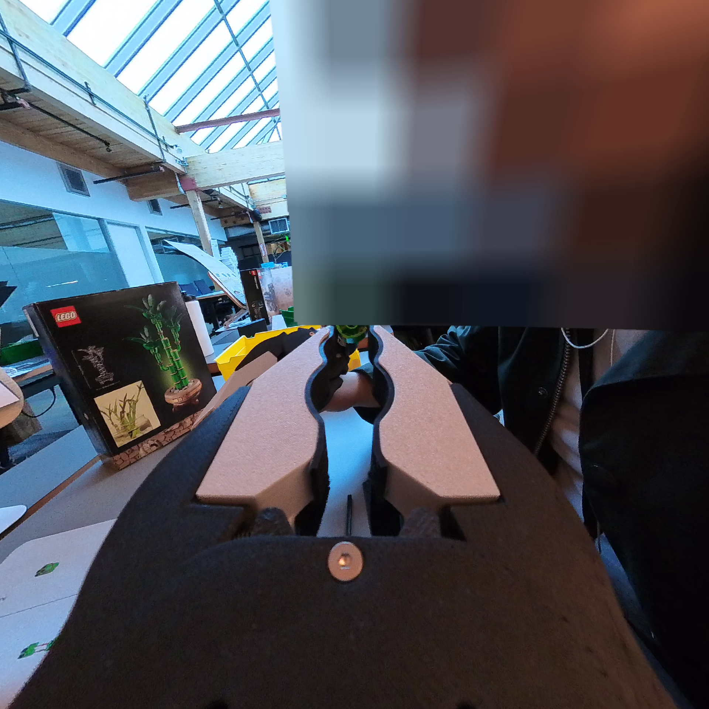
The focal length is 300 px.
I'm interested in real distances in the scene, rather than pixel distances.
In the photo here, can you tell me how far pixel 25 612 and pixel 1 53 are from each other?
4933 millimetres

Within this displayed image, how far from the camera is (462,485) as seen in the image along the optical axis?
0.07 meters

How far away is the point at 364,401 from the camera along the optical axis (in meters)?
0.39

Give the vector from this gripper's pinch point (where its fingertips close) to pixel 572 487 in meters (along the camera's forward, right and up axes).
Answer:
(0.161, 0.231, -0.155)

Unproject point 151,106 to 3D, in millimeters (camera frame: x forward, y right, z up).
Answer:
(4995, -3401, 4158)

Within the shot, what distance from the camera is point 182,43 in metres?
4.40

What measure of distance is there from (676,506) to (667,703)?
0.15 meters

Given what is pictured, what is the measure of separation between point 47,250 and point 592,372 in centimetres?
632.2

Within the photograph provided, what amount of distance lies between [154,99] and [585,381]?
7.25 metres

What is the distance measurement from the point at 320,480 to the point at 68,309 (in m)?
0.52

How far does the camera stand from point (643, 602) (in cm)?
18.2

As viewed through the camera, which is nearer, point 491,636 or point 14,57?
point 491,636

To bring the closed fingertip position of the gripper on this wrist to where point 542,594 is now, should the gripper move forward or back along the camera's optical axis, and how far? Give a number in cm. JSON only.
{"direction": "back", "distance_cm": 10.6}

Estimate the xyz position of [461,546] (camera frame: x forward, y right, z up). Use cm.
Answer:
(5.2, 1.9, -3.4)

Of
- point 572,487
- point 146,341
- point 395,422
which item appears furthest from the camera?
point 146,341

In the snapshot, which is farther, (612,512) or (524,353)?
(524,353)

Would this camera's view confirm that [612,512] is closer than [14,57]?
Yes

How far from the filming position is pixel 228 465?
7.1 centimetres

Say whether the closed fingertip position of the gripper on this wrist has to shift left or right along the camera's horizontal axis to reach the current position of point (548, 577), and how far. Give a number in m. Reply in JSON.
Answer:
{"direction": "right", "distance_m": 0.034}

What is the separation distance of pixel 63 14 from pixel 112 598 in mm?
6182

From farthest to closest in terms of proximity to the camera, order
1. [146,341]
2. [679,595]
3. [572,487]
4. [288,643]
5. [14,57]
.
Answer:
[14,57], [146,341], [572,487], [679,595], [288,643]

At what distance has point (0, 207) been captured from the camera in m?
3.78

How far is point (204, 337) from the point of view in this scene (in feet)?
3.21

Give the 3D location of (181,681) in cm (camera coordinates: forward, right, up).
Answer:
(3.9, -2.3, -4.3)

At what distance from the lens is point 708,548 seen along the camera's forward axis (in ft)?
0.46

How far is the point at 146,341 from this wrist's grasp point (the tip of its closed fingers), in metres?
0.48

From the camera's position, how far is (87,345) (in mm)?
425
